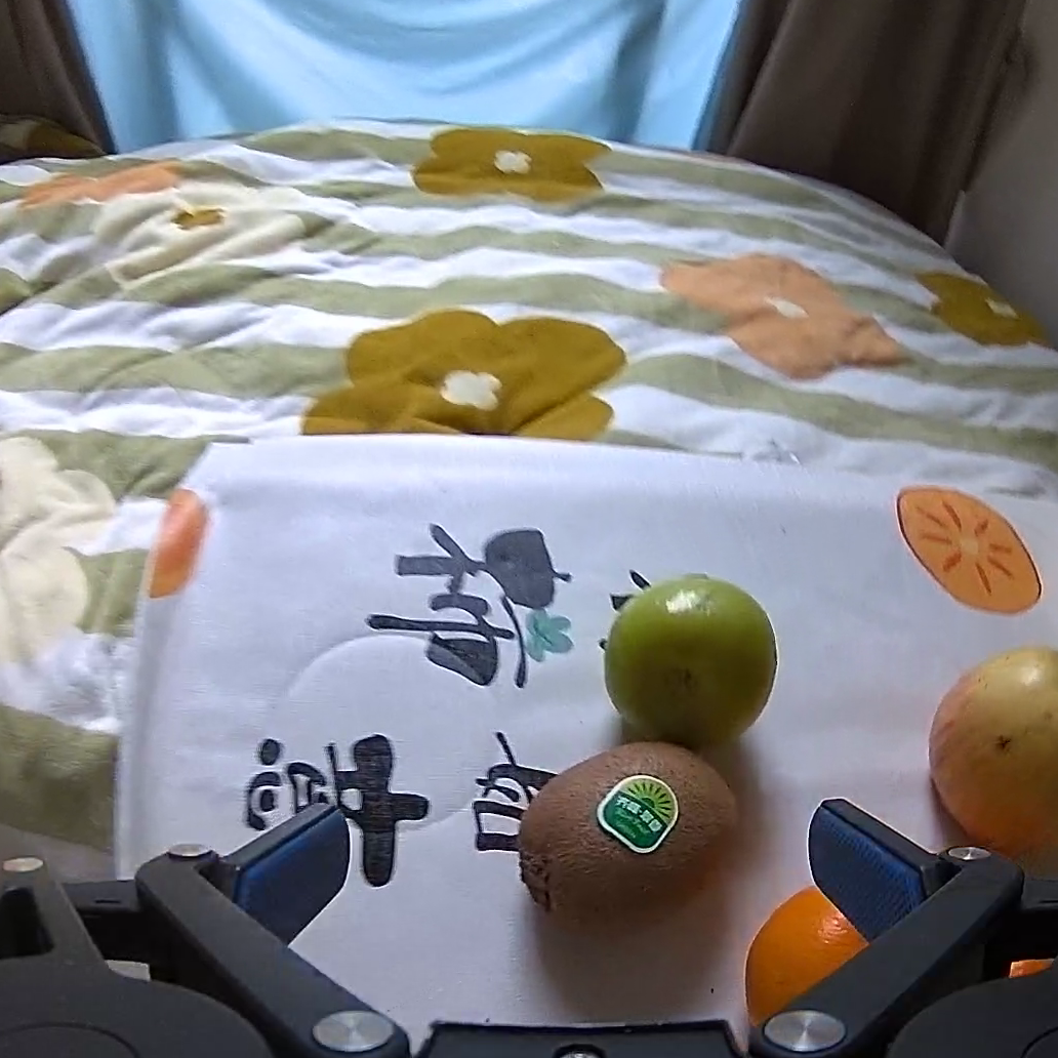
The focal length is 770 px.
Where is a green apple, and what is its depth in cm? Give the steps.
Location: (692, 646)
Opposite edges: (607, 643), (774, 677)
Span in the image = sqrt((774 - 607)^2 + (677 - 643)^2) = 170 px
True span ≈ 5.1 cm
Distance from the camera = focal length * true span / span in the image = 770 * 5.1 / 170 = 23.1 cm
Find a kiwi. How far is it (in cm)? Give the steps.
Location: (623, 836)
Opposite edges: (591, 757), (661, 909)
Span in the image = sqrt((661 - 591)^2 + (909 - 757)^2) = 167 px
True span ≈ 4.3 cm
Distance from the camera = focal length * true span / span in the image = 770 * 4.3 / 167 = 19.8 cm
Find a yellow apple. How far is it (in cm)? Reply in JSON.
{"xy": [1022, 721], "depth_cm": 20.6}
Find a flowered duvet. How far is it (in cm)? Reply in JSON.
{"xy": [8, 355], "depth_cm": 57.7}
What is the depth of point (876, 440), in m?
0.679
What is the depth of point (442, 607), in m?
0.256
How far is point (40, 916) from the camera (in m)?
0.073
